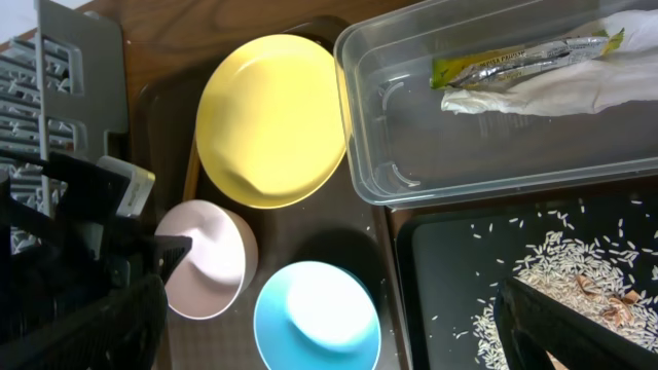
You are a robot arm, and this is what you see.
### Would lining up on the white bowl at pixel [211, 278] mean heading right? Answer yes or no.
No.

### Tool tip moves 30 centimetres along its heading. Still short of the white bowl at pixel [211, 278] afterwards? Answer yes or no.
No.

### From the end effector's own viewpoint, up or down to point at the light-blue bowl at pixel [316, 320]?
Down.

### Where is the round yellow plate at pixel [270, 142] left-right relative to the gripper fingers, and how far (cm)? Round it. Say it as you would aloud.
Left by six centimetres.

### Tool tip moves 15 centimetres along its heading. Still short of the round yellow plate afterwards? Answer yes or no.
Yes.

